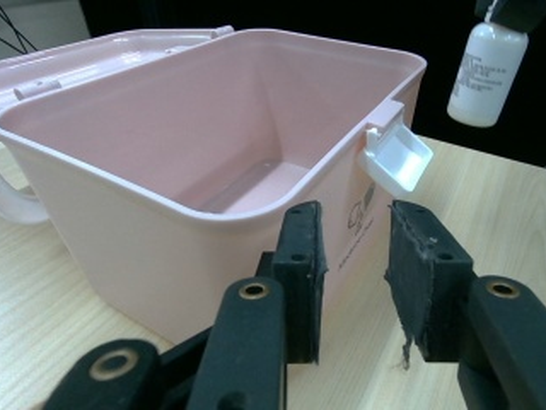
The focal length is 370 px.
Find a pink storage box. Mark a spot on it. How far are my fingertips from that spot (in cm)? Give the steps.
Where the fingertips would meet: pixel (359, 226), depth ~ 11.2 cm
Pink storage box: pixel (171, 152), depth ~ 27.4 cm
Ahead = object depth - fingertip depth = 27.4 - 11.2 = 16.2 cm
Right of the fingertips ~ -12.4 cm
Down from the fingertips ~ -4.5 cm
Total distance = sqrt(ahead**2 + right**2 + down**2) = sqrt(16.2**2 + (-12.4)**2 + (-4.5)**2) = 20.9 cm
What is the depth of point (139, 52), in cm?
37.2
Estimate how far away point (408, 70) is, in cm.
26.5
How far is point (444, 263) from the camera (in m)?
0.072
